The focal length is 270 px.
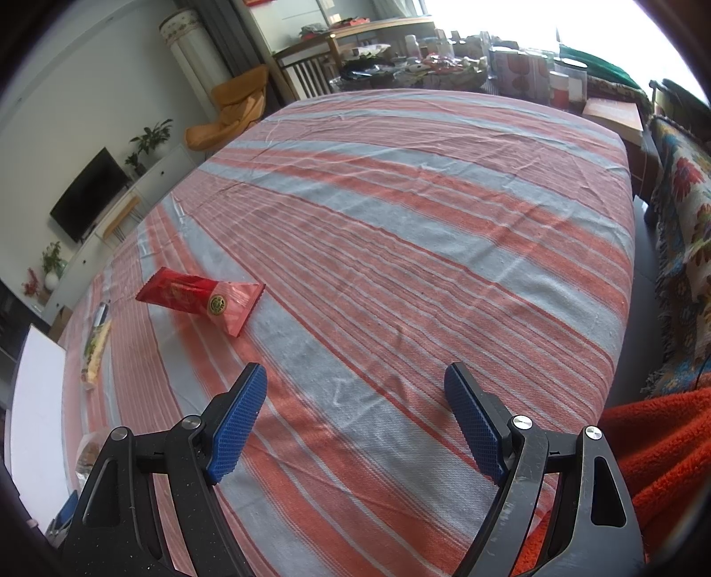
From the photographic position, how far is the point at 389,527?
83 millimetres

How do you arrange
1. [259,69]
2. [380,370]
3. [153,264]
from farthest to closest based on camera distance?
[259,69]
[153,264]
[380,370]

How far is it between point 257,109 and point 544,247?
6.462ft

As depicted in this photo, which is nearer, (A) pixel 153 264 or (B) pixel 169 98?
(A) pixel 153 264

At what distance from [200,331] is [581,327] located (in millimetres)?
246

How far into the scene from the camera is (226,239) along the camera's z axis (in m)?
0.246

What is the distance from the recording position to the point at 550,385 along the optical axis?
0.095 m

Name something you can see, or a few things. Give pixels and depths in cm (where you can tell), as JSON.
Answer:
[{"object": "cluttered side table", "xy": [445, 62]}, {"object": "red fuzzy cloth", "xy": [658, 453]}, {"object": "patterned sofa throw", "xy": [685, 213]}, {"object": "red packet", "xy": [200, 300], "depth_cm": 16.6}]

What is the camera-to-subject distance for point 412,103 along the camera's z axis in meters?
0.321

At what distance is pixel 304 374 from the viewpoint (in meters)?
0.139

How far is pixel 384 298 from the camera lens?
5.95 inches

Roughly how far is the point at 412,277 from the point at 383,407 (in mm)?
74

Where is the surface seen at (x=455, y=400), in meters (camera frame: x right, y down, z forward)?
(0.041, 0.042, 0.097)

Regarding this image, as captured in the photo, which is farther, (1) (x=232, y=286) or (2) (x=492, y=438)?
(1) (x=232, y=286)

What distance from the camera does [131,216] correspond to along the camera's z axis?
1.876 metres

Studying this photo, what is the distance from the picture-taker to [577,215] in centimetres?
13.6

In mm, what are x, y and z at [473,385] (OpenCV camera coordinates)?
(44, 33, 89)

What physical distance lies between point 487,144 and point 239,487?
1.070ft
